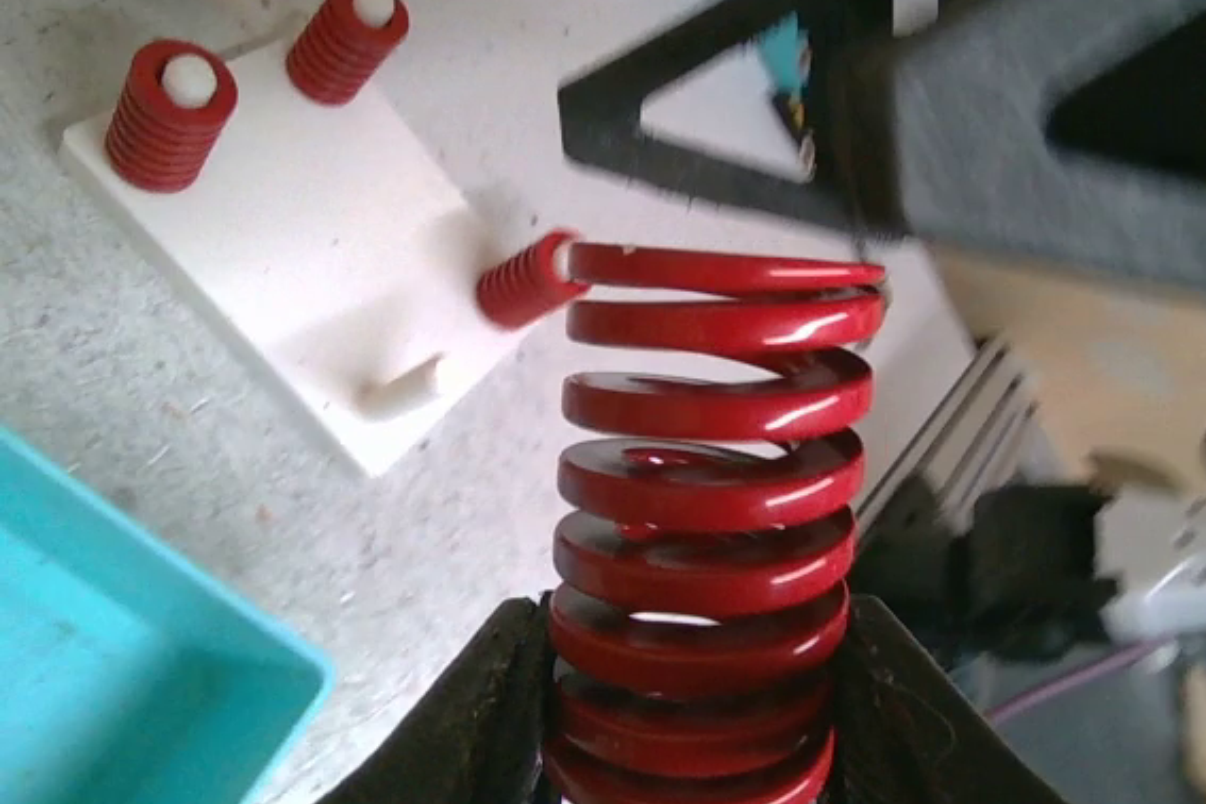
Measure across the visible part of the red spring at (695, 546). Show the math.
Real size ≈ 3.0 cm
Edge pixels: (556, 537), (851, 558)
Apparent size = √((851 − 556)² + (558 − 537)²) = 296 px
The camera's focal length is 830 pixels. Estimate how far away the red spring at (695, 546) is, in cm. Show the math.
Depth = focal length × real size / apparent size = 830 × 3.0 / 296 = 8.4 cm
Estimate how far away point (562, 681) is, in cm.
8.2
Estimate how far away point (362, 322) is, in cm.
33.2
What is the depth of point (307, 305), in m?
0.319
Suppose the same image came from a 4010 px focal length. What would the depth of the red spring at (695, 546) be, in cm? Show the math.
Depth = focal length × real size / apparent size = 4010 × 3.0 / 296 = 40.6 cm
